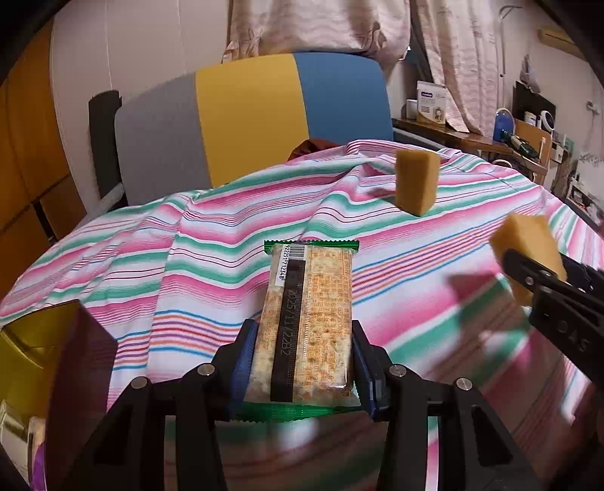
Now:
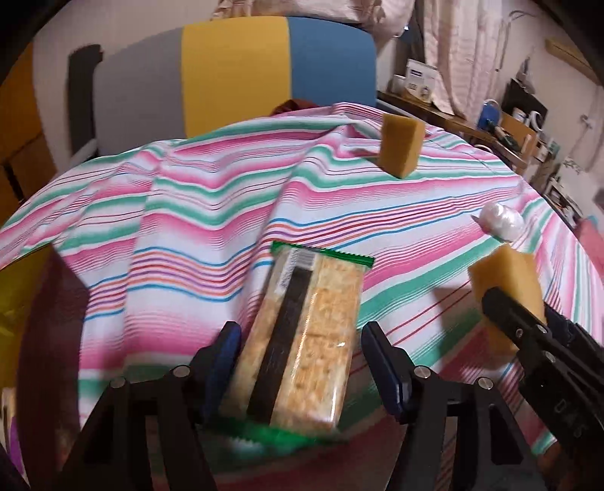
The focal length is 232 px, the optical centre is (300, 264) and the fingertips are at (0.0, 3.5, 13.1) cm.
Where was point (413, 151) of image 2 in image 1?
[429, 185]
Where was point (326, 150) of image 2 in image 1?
[341, 197]
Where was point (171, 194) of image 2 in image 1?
[190, 253]
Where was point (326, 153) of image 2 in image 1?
[341, 200]
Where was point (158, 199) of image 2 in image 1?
[178, 259]
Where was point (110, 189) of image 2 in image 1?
[134, 244]
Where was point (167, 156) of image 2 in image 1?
[187, 210]
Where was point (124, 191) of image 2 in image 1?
[147, 246]
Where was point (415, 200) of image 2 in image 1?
[435, 238]
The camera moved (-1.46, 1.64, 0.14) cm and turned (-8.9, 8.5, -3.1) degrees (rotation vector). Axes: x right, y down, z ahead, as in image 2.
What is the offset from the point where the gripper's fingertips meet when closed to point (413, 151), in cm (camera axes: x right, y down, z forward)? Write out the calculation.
Same point in image 1: (429, 185)
Lens distortion: significant, but it mostly cancels in the depth
Corrected for the turn = (429, 185) rotated by (8.9, -8.5, 3.1) degrees = (398, 156)
Shift in x = 398 - 413 = -15 px
Pixels from centre = 398 - 300 = 98 px
Depth = (focal length * move right - pixels from centre * move ahead) / shift = (232 * (-1.46) - 98 * 0.14) / (-15) = (-338.72 - 13.72) / (-15) = -352.44 / (-15) = 23.5 cm
Right of the camera: about 13.9 cm
Down from the camera: about -13.8 cm
Offset = (right, down, depth) - fingertips = (13.9, -13.8, 23.5) - (0.0, 3.5, 13.1) = (13.9, -17.3, 10.4) cm
If I closed now, would that point be between the fingertips? no
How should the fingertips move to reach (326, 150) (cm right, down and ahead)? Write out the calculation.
Same point in image 1: (341, 197)
Lens distortion: too large to triangulate
Depth: about 23.9 cm
Right of the camera: about 3.0 cm
Down from the camera: about -12.8 cm
Offset = (right, down, depth) - fingertips = (3.0, -12.8, 23.9) - (0.0, 3.5, 13.1) = (3.0, -16.3, 10.8) cm
If I closed now, would that point be between the fingertips? no
